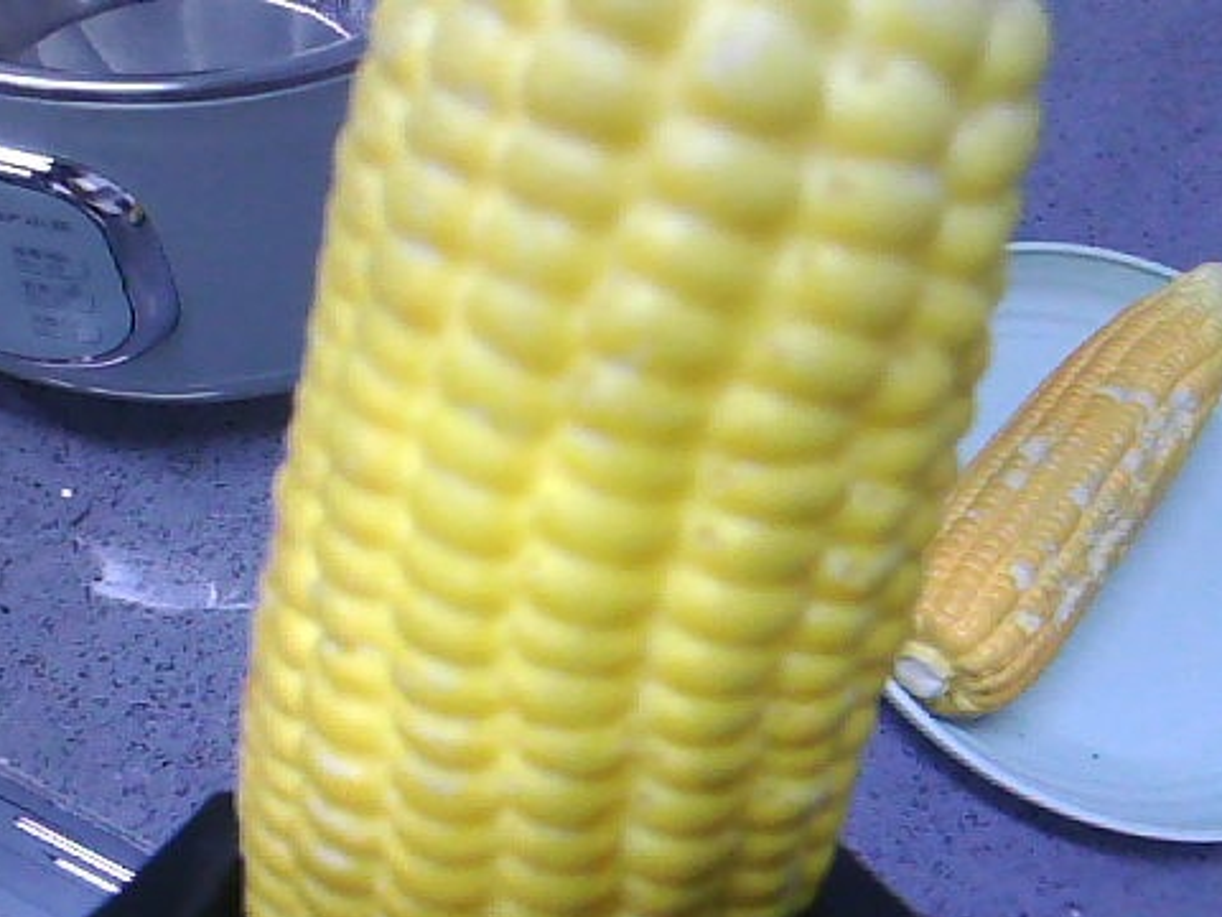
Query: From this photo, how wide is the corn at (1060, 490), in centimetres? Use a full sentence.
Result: The width of the corn at (1060, 490) is 4.5 cm.
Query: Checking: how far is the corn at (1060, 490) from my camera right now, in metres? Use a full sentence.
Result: From the viewpoint of this photo, the corn at (1060, 490) is 0.345 m away.
